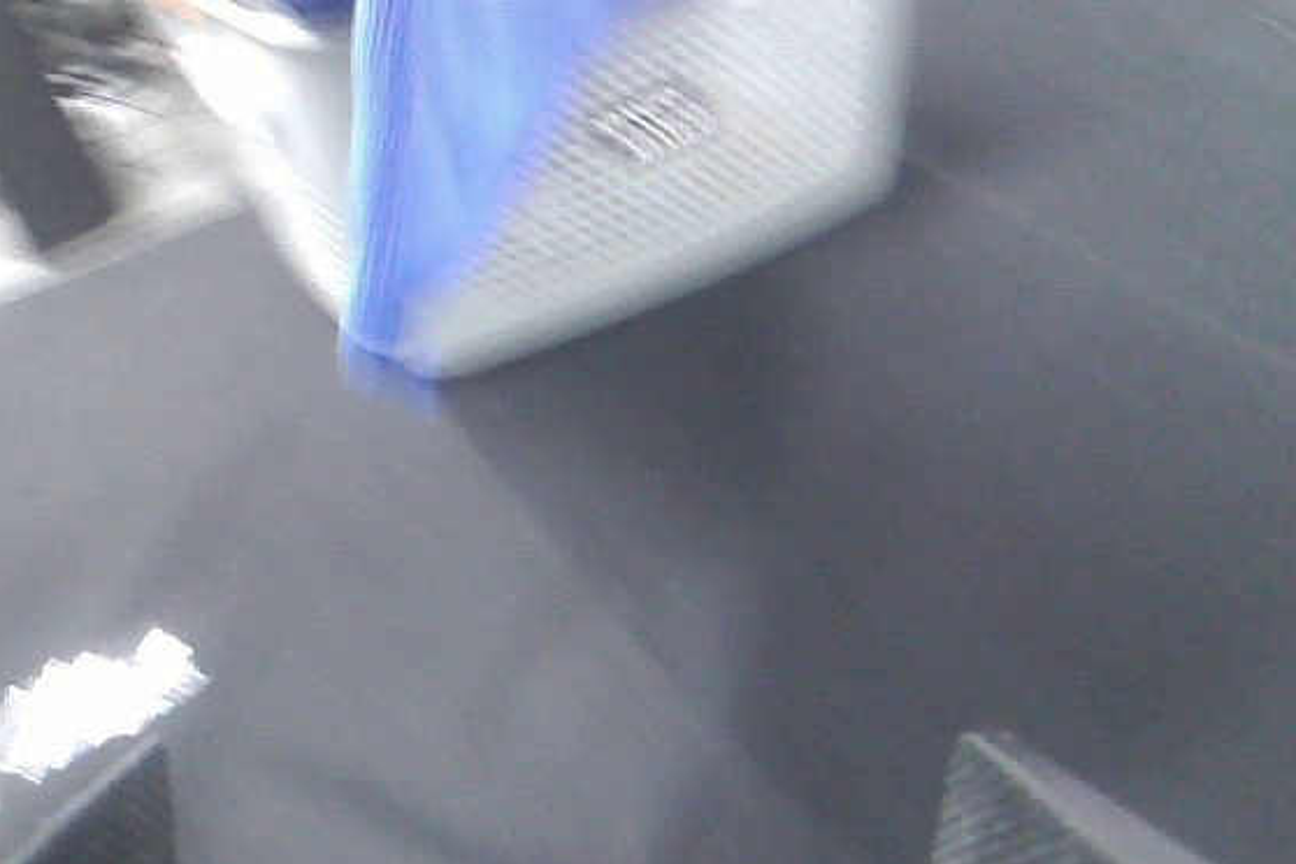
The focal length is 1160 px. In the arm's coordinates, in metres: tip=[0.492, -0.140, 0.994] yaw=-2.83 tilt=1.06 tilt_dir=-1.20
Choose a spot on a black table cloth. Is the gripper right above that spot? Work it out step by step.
Black table cloth: at (602, 656)
Spot straight below the gripper: below the picture
Gap right in the picture ≈ -0.003 m
Gap up in the picture ≈ 0.185 m
Picture right, in the arm's axes = (cos(yaw), sin(yaw)) = (cos(-2.83), sin(-2.83)) = (-0.952, -0.307)
Picture up, in the arm's axes = (-sin(yaw), cos(yaw)) = (0.307, -0.952)
Move = gap right * picture right + gap up * picture up = -0.003 * (-0.952, -0.307) + 0.185 * (0.307, -0.952) = (0.060, -0.175) m
Target = tip + move = (0.492, -0.140) + (0.060, -0.175) = (0.552, -0.315) m
Length of the move = sqrt(0.060^2 + (-0.175)^2) = 0.185 m
Lined up (within 0.02 m)? 0.185 >= 0.02, so no
